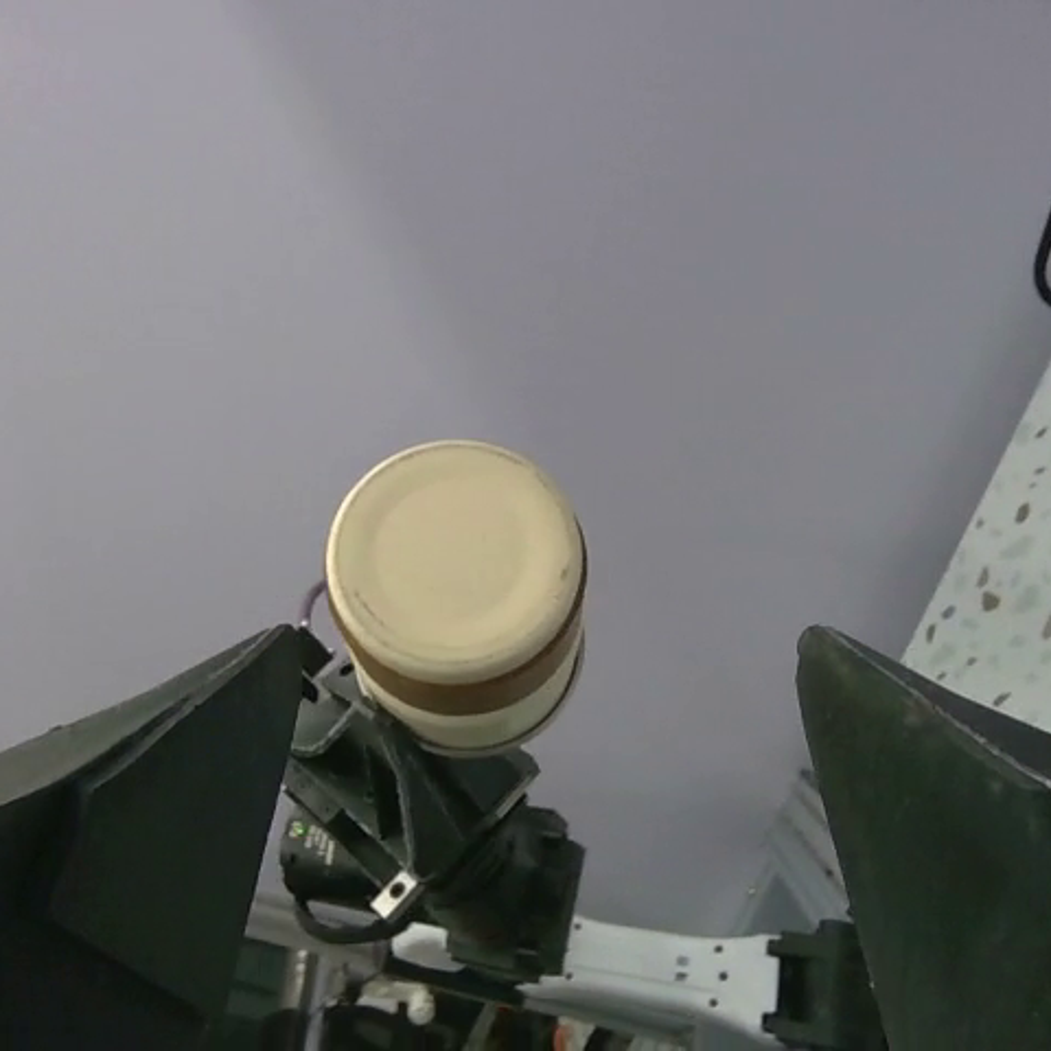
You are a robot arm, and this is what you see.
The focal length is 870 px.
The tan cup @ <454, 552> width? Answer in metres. 0.067 metres
